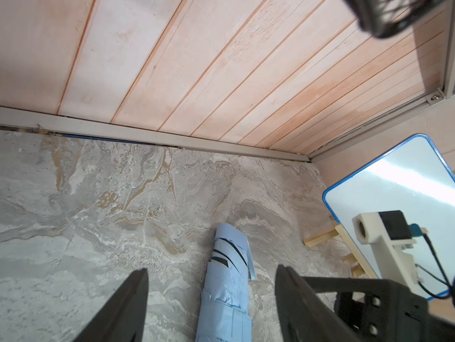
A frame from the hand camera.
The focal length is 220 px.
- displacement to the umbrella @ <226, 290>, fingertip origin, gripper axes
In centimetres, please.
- 1.7cm right, 16.1cm down and 9.7cm forward
